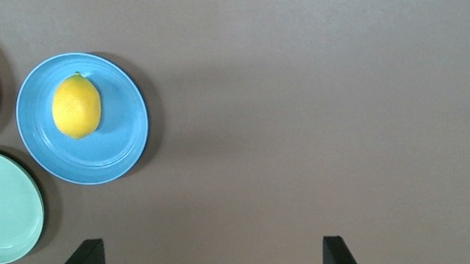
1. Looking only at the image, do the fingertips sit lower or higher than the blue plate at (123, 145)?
lower
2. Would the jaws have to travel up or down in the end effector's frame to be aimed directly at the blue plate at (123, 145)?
down
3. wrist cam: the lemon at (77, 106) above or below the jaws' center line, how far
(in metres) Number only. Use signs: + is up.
+0.023
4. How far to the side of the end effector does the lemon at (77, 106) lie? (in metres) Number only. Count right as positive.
-0.203
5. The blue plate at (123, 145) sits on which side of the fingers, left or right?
left
